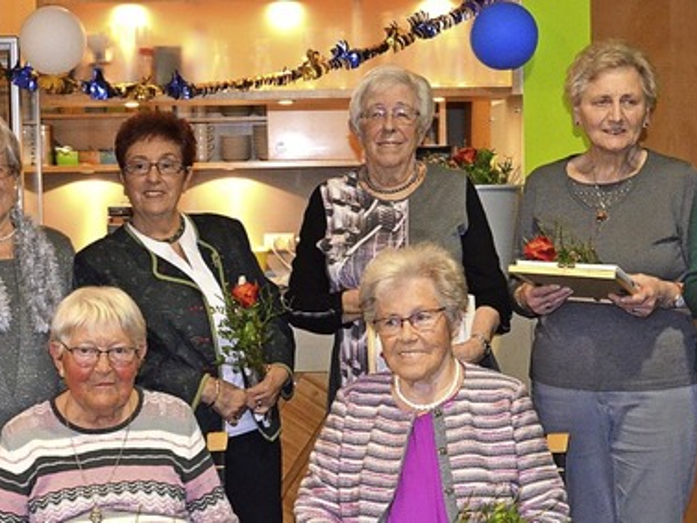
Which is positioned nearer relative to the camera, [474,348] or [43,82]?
[474,348]

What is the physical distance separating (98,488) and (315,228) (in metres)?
1.06

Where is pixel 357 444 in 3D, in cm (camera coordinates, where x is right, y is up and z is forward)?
(2, -39, 314)

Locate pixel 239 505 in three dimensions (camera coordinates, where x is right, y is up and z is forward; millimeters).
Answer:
(-276, -618, 3679)

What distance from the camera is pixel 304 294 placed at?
385cm

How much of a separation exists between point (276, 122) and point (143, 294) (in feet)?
20.6

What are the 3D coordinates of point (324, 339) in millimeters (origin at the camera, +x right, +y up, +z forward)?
(-87, -280, 5243)

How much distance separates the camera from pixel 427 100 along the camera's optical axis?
3.80 metres

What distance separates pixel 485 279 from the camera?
12.5 feet

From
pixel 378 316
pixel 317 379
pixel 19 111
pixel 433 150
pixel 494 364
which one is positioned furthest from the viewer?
pixel 433 150

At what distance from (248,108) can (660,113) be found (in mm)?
4599

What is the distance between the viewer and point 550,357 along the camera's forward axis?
146 inches

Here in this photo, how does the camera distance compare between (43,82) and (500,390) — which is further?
(43,82)

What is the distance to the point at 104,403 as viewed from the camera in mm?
3121

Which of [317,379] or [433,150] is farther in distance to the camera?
[433,150]

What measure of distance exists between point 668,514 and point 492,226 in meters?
2.16

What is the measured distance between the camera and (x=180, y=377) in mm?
3579

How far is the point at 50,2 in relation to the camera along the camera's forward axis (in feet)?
29.4

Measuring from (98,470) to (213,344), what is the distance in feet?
1.94

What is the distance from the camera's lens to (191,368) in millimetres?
3604

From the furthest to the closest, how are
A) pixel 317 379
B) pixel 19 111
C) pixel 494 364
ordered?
pixel 19 111 → pixel 317 379 → pixel 494 364

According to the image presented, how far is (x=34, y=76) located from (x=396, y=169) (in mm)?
3353

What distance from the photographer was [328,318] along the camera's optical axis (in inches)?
150
